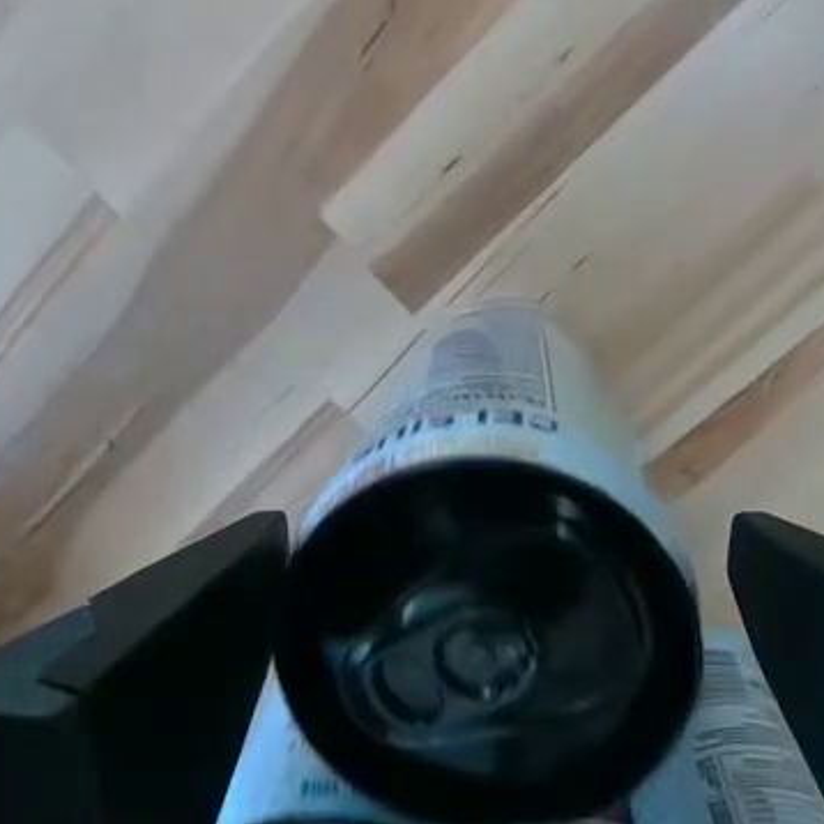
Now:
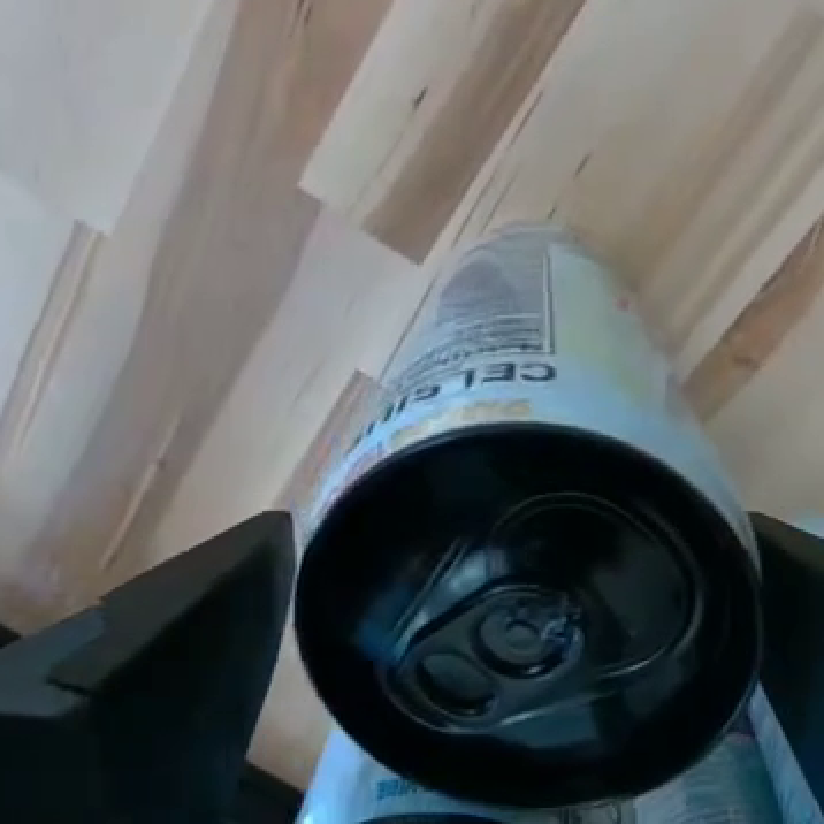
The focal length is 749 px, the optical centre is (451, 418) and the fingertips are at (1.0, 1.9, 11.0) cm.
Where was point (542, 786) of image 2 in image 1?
[468, 812]
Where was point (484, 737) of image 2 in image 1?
[426, 749]
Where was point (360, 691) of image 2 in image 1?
[316, 690]
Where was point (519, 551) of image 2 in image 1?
[492, 577]
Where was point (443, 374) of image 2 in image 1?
[455, 408]
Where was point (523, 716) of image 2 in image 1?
[466, 735]
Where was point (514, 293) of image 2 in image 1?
[510, 357]
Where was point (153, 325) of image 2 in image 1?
[141, 310]
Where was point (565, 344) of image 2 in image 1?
[563, 405]
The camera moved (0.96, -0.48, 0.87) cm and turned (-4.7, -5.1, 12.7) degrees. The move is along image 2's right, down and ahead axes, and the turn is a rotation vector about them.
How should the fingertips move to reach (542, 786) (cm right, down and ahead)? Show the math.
Same point in image 1: (468, 812)
Lens distortion: small
With the camera's turn undone = (468, 812) rotated by (4.7, 5.1, -12.7) degrees = (610, 721)
Parallax in x = 610 - 542 = 68 px
Pixels from centre = 610 - 451 = 159 px
Depth = (focal length * move right - pixels from centre * move ahead) / parallax = (749 * 0.96 - 159 * 0.87) / 68 = (719.04 - 138.33) / 68 = 580.71 / 68 = 8.5 cm
Right of the camera = (x - centre x) * depth / focal length = (542 - 451) * 8.5 / 749 = 1.0 cm
Down from the camera = (y - centre y) * depth / focal length = (786 - 418) * 8.5 / 749 = 4.2 cm
Offset = (right, down, depth) - fingertips = (1.0, 4.2, 8.5) - (1.0, 1.9, 11.0) = (0.0, 2.3, -2.5) cm
Between the fingers? maybe
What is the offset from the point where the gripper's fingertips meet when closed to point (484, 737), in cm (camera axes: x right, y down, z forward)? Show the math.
Same point in image 1: (426, 749)
Lens distortion: small
With the camera's turn undone = (426, 749) rotated by (4.7, 5.1, -12.7) degrees = (557, 670)
Parallax in x = 557 - 484 = 73 px
Pixels from centre = 557 - 451 = 106 px
Depth = (focal length * move right - pixels from centre * move ahead) / parallax = (749 * 0.96 - 106 * 0.87) / 73 = (719.04 - 92.22) / 73 = 626.82 / 73 = 8.6 cm
Right of the camera = (x - centre x) * depth / focal length = (484 - 451) * 8.6 / 749 = 0.4 cm
Down from the camera = (y - centre y) * depth / focal length = (737 - 418) * 8.6 / 749 = 3.7 cm
Offset = (right, down, depth) - fingertips = (0.4, 3.7, 8.6) - (1.0, 1.9, 11.0) = (-0.6, 1.8, -2.4) cm
Between the fingers? maybe
